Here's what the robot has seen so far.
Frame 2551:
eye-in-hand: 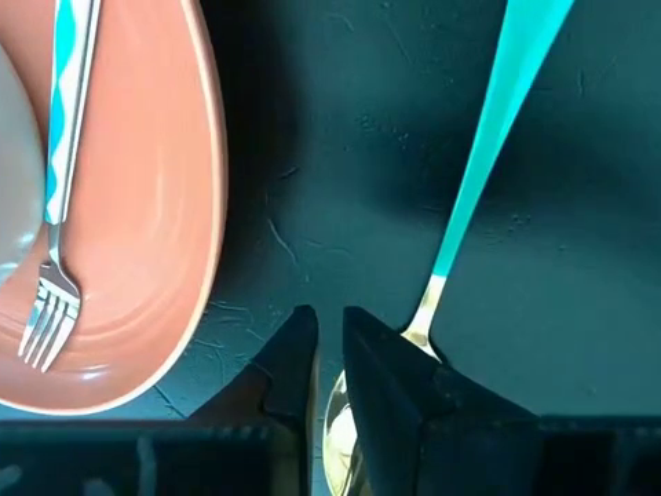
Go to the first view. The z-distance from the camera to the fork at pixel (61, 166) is 15.5 cm.
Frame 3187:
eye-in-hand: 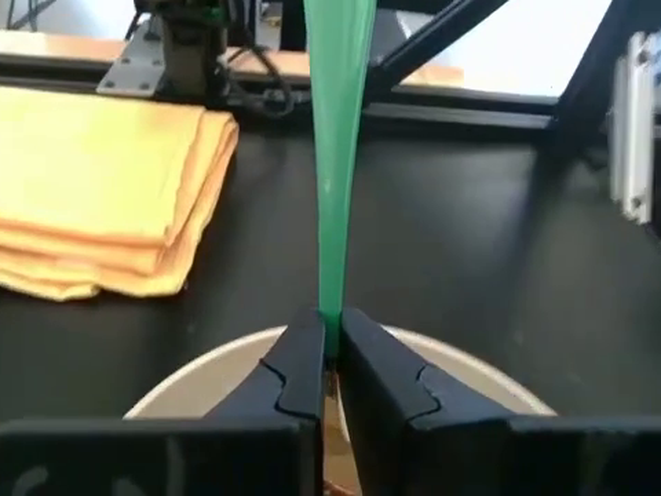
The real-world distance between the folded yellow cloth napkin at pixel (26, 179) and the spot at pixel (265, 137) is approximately 18.6 cm.
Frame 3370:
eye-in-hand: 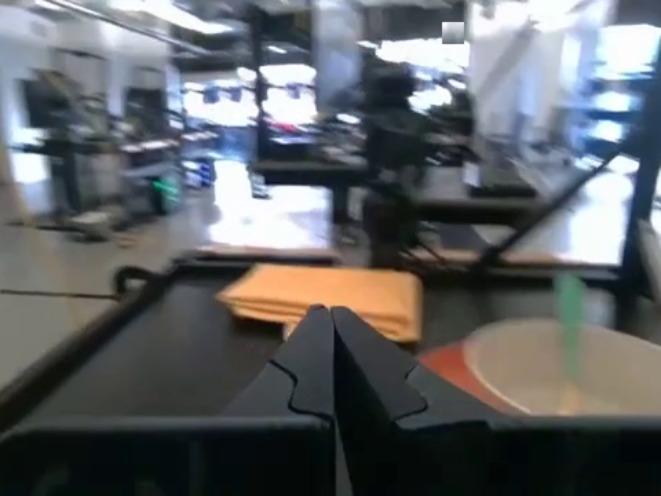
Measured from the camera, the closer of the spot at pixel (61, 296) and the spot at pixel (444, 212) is the spot at pixel (444, 212).
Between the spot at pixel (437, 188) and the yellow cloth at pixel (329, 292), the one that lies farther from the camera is the spot at pixel (437, 188).
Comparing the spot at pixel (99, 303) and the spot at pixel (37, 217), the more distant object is the spot at pixel (37, 217).
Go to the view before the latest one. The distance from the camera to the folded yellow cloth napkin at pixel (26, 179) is 26.3 cm.
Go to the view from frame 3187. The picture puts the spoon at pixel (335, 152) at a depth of 9.4 cm.
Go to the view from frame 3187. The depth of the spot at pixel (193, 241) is 26.8 cm.
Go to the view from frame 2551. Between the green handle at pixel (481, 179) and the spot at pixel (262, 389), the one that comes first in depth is the spot at pixel (262, 389).
